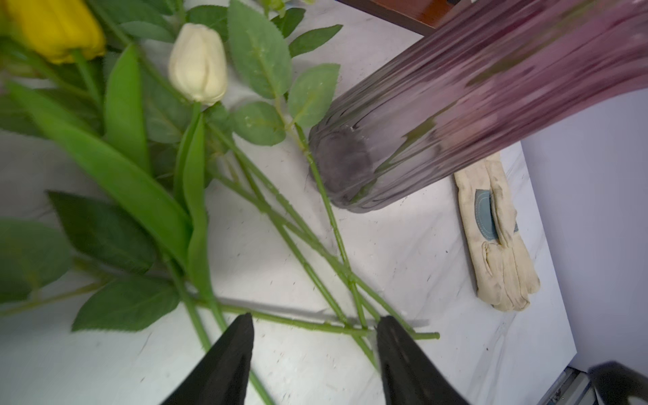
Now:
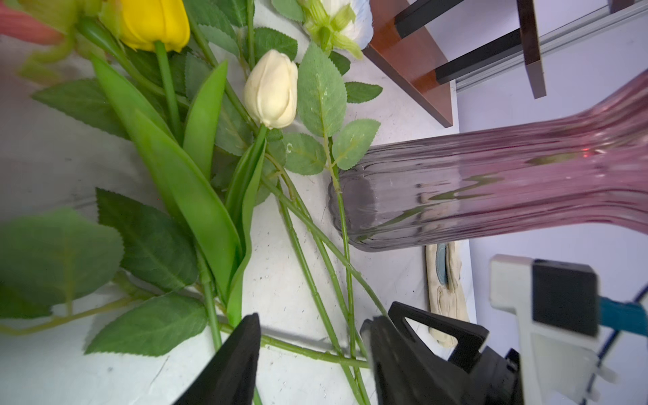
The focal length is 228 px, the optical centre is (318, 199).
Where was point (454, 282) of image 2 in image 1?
[505, 235]
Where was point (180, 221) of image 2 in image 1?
[123, 208]
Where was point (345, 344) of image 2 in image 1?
[353, 314]
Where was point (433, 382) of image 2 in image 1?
on the gripper
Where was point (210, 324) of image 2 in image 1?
[182, 300]
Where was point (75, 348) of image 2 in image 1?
[64, 328]
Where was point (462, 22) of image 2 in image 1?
out of view
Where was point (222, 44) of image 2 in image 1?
[153, 35]
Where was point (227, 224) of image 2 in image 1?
[169, 204]
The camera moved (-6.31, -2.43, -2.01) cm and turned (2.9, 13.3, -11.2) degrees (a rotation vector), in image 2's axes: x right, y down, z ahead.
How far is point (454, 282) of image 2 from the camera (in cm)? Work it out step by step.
Same point in image 1: (505, 235)
Lens distortion: small
Without the rotation = (505, 235) rotated by (-2.9, -13.3, 11.2) degrees = (422, 268)
Shift in x = 422 - 454 = -32 px
Pixels from centre = 422 - 318 = 104 px
Depth = (focal length · move right - pixels from centre · move ahead) / shift = (228 · (-6.31) - 104 · (-2.01)) / (-32) = (-1438.68 - (-209.04)) / (-32) = -1229.64 / (-32) = 38.4 cm
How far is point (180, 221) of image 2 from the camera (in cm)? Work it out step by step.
Same point in image 1: (123, 208)
Lens distortion: small
Without the rotation = (123, 208) rotated by (-2.9, -13.3, 11.2) degrees = (8, 169)
Shift in x = 8 - 180 = -172 px
Pixels from centre = 8 - 318 = -310 px
Depth = (focal length · move right - pixels from centre · move ahead) / shift = (228 · (-6.31) - (-310) · (-2.01)) / (-172) = (-1438.68 - 623.1) / (-172) = -2061.78 / (-172) = 12.0 cm
